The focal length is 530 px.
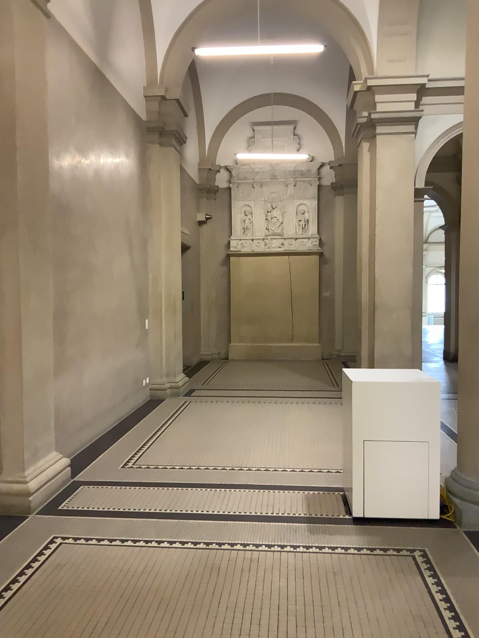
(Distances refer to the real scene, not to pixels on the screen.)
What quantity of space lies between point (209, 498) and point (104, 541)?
955mm

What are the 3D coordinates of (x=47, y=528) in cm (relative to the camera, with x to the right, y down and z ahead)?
(-131, 149, 366)

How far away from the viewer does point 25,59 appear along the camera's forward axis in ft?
13.3

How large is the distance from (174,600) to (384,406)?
185 cm

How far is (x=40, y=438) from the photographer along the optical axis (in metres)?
4.27

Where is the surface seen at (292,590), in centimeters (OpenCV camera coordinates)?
(29, 150, 287)

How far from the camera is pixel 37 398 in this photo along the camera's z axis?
165 inches

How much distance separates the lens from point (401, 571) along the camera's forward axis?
3070mm

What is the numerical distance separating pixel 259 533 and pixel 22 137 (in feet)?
10.9

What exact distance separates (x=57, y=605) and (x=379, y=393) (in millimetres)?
2352

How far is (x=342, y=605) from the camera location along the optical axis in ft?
8.98

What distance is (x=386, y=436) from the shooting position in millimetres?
3721

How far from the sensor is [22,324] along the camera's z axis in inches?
157

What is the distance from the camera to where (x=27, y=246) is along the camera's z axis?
3994 mm

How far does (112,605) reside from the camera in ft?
9.02

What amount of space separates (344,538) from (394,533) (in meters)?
0.36

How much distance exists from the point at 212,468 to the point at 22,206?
274cm

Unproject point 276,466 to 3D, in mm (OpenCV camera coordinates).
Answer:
(352, 1410, 4863)
